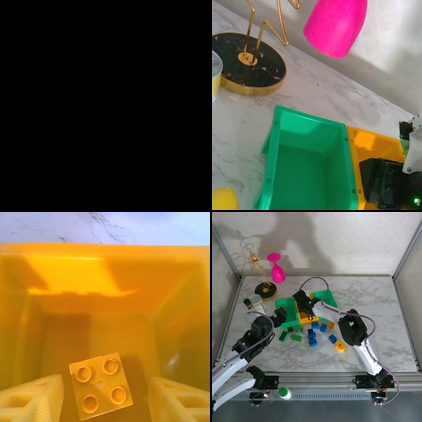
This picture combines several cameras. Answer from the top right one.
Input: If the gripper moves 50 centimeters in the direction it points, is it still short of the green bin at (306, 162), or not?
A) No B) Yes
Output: A) No
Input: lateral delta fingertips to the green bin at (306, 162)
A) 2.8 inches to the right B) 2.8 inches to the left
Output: B) 2.8 inches to the left
